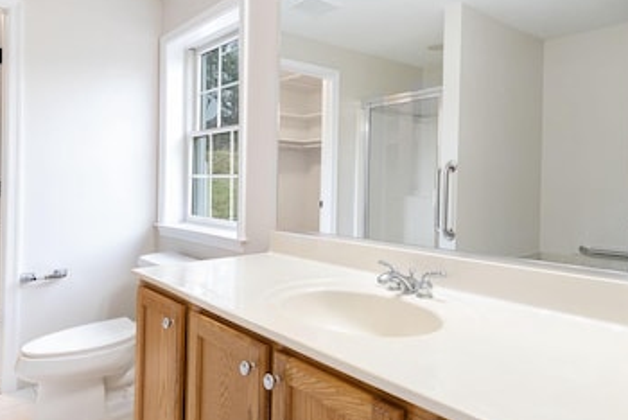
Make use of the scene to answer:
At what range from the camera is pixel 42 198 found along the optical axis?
2470 mm

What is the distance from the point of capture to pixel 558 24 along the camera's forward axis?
123cm

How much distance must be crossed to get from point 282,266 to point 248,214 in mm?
564

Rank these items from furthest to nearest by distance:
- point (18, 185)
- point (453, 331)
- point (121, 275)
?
point (121, 275), point (18, 185), point (453, 331)

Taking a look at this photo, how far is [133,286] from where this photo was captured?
2830mm

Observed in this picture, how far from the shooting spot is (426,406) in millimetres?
680

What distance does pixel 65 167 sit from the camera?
256 cm

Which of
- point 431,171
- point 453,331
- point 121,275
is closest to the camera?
point 453,331

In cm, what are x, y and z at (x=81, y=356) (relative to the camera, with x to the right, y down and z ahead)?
(-102, 65, 192)

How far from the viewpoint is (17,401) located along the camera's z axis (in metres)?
2.24

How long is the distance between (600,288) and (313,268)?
88 centimetres

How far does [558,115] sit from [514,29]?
28 centimetres

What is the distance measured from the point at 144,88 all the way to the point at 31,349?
1.67 m

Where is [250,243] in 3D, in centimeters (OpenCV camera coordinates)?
(-31, 17, 221)

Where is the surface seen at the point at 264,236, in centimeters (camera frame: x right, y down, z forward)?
(-23, 13, 213)

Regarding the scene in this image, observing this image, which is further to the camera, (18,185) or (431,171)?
(18,185)

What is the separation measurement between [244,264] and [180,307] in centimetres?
48

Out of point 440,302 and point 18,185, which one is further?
point 18,185

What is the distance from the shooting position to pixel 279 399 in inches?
37.1

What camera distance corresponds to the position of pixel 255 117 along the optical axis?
2184 millimetres

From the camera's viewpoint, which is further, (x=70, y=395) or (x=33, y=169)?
(x=33, y=169)

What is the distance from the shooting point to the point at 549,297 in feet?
3.86

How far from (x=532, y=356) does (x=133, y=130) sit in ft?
8.50
